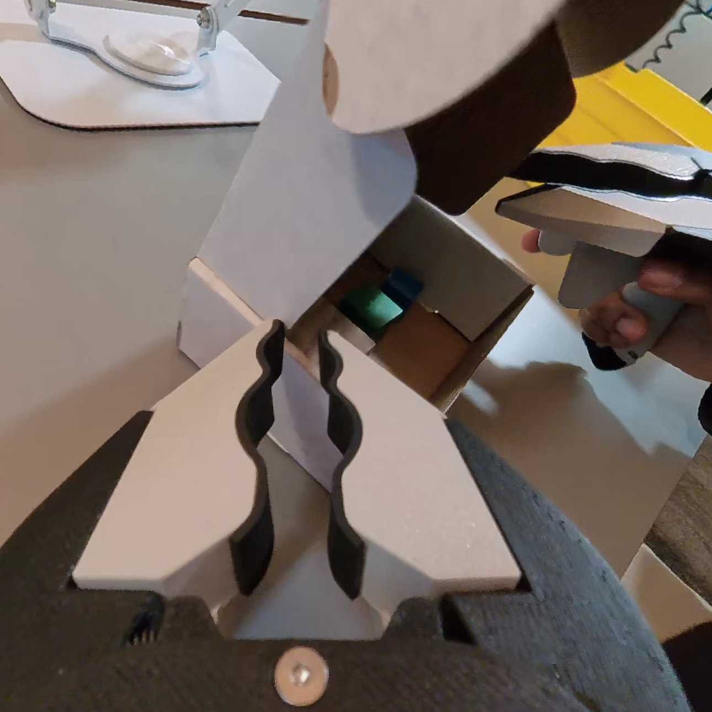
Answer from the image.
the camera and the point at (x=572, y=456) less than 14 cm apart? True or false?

false

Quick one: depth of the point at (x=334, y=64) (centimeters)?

10.1 cm

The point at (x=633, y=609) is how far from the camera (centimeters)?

6.4 cm

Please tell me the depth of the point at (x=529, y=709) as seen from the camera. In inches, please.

1.9 in

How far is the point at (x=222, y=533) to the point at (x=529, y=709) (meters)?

0.045 m

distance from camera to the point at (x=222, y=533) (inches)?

2.6 in

